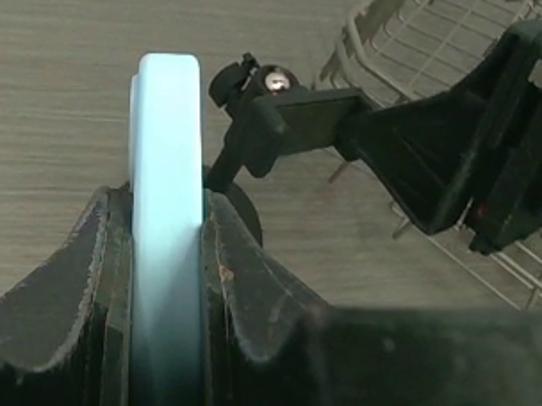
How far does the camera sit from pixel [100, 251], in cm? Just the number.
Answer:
10.2
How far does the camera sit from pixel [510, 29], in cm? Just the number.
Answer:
27.8
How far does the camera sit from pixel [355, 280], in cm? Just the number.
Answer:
54.6
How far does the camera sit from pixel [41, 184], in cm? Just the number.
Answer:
48.4
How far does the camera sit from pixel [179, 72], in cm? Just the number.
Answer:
12.8
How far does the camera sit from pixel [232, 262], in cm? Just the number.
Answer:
10.1
